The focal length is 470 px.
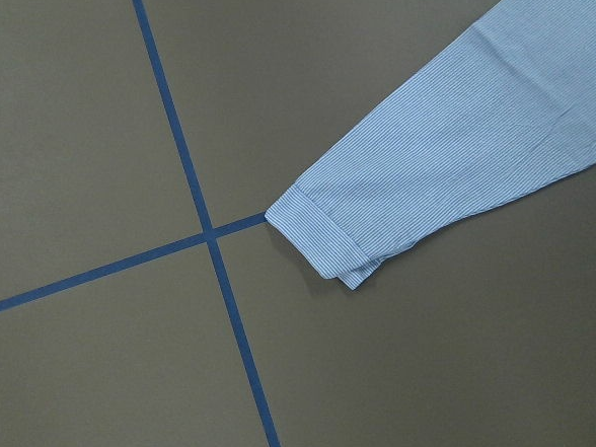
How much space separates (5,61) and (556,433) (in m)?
0.655

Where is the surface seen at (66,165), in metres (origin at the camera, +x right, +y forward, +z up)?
(-0.235, 0.474, 0.059)

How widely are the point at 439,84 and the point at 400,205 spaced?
0.128 m

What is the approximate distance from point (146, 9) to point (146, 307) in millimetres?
310

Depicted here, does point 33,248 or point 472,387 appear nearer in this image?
point 472,387

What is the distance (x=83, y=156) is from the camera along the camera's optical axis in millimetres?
475

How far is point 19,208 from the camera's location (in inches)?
18.50

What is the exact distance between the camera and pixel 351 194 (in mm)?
458

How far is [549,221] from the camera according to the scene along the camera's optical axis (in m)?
0.450

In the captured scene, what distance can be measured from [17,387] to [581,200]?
1.862 ft

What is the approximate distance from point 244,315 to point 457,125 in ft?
0.911

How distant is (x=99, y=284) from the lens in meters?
0.457

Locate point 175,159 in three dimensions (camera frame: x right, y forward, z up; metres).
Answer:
(-0.123, 0.471, 0.064)

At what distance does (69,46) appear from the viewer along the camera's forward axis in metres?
0.492

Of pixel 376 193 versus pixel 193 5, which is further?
pixel 193 5

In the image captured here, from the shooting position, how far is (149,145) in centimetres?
47.4

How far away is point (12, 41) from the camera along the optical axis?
1.625 ft

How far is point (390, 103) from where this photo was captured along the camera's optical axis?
47.0 cm

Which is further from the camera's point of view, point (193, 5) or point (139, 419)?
point (193, 5)

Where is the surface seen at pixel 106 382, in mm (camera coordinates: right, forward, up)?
(-182, 444, -151)

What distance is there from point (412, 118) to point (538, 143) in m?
0.123
